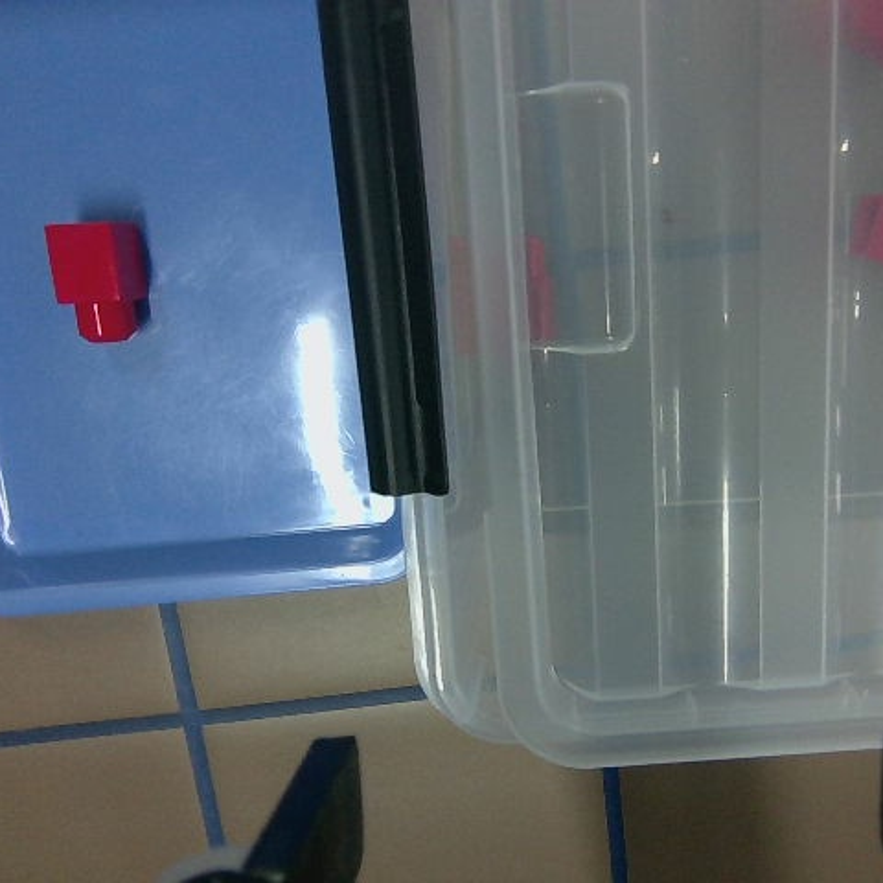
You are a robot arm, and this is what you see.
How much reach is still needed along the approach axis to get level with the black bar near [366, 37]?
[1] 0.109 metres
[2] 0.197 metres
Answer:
1
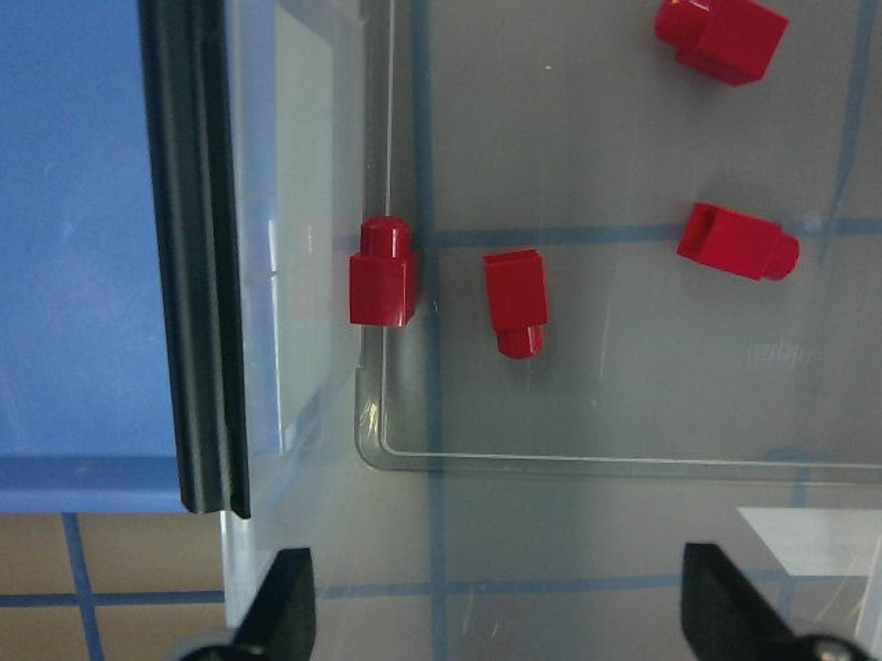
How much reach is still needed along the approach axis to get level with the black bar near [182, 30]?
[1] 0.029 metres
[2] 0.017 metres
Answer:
1
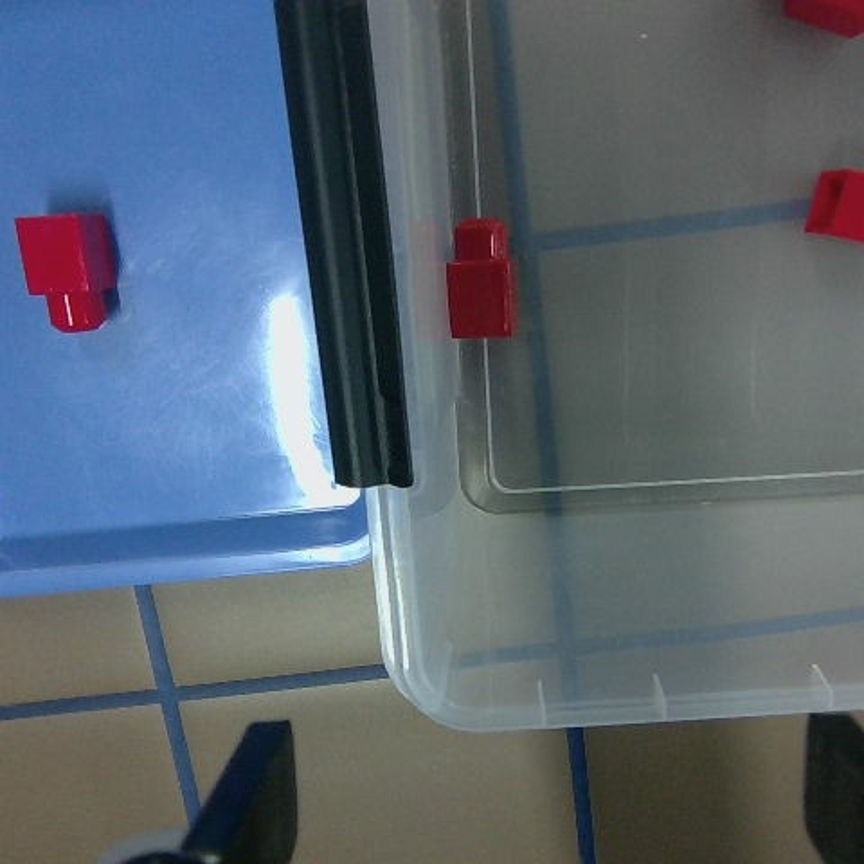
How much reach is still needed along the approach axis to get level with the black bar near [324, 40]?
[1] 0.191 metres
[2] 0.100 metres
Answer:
2
